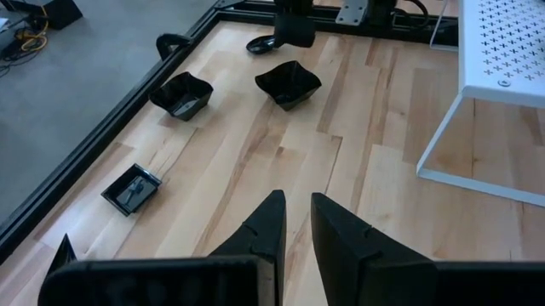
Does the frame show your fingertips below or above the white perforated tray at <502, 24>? The fingertips appear below the white perforated tray at <502, 24> in the frame.
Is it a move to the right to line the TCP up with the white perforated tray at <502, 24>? yes
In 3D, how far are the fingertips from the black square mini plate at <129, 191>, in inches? Roughly 14.0 in.
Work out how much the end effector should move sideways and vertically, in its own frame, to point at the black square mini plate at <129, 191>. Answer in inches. Go 8.6 in left and 5.0 in down.
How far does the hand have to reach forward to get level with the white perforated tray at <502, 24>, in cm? Something like 23.1 cm.
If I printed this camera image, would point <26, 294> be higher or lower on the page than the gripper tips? Point <26, 294> is lower in the camera image.
